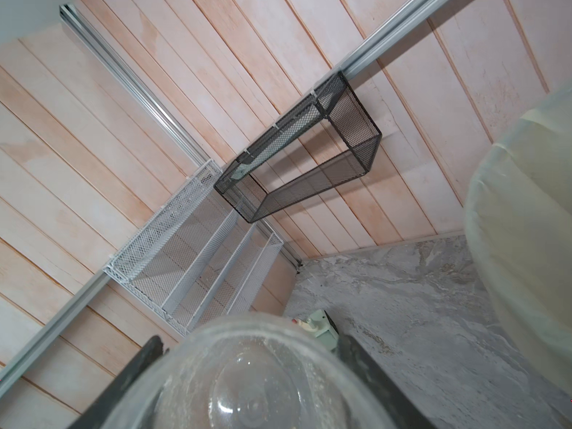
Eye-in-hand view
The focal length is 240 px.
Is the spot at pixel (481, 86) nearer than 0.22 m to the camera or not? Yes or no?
no
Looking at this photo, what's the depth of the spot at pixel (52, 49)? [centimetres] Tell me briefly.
Looking through the camera, the spot at pixel (52, 49) is about 52.4 cm away.
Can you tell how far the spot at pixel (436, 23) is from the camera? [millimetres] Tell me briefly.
In this image, the depth of the spot at pixel (436, 23) is roughly 378 mm.
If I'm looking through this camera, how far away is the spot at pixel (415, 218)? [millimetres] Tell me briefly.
The spot at pixel (415, 218) has a depth from the camera of 591 mm.
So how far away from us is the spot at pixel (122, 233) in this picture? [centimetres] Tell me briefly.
The camera sees the spot at pixel (122, 233) at a depth of 53.6 cm.
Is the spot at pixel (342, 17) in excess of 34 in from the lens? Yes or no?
no
